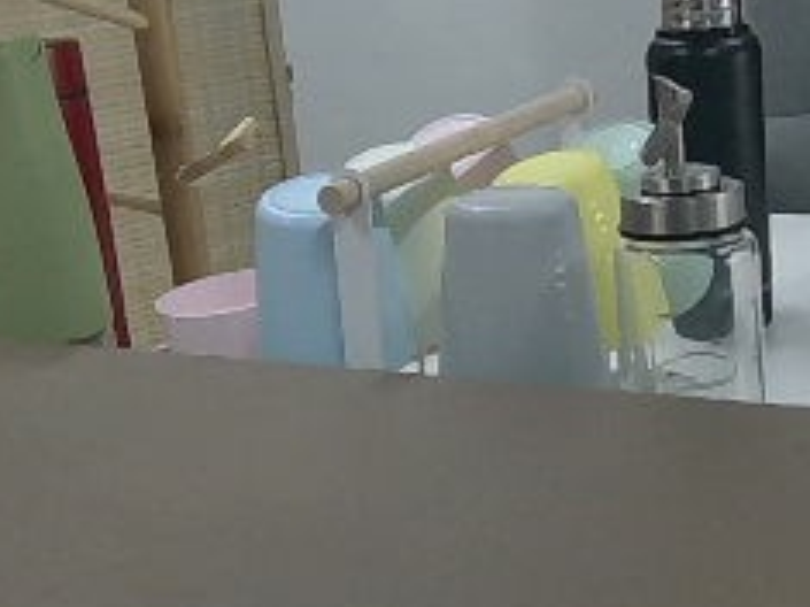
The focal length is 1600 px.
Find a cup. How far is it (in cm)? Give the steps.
Position in the image: (522, 325)
Opposite edges: (442, 286), (594, 286)
Size in pixels = 594 - 442 = 152 px
Real size: about 6.4 cm
Distance = focal length * real size / size in pixels = 1600 * 6.4 / 152 = 67.4 cm
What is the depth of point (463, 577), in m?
0.465
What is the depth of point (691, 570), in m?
0.454
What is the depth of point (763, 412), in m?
0.568
